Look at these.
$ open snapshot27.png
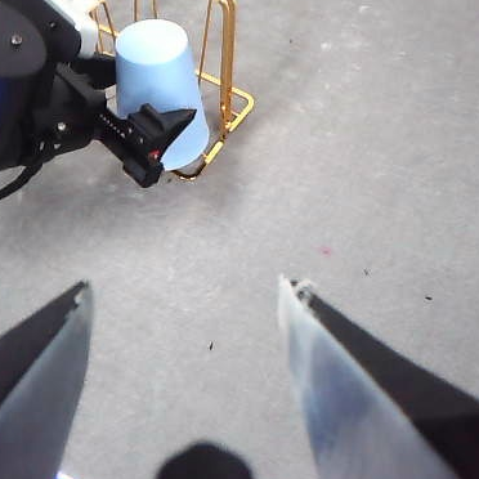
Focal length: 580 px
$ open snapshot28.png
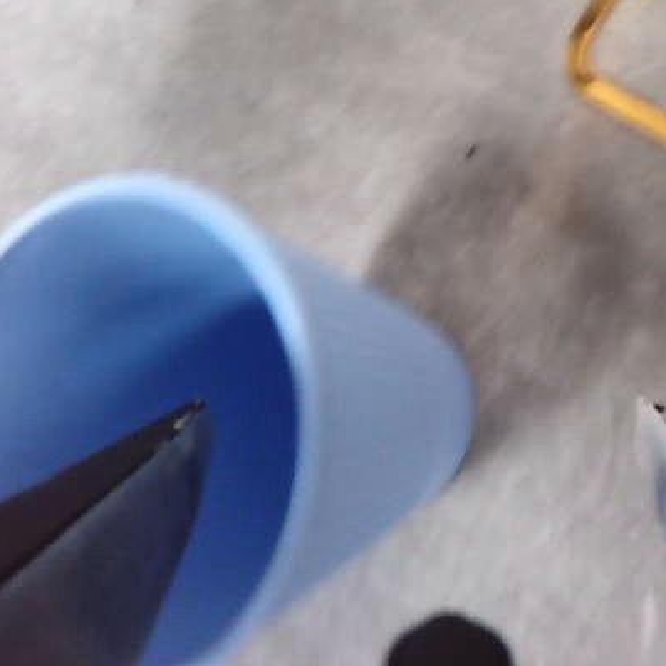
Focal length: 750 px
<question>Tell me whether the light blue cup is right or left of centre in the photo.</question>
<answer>Left</answer>
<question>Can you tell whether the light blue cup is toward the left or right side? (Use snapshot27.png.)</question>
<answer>Left</answer>
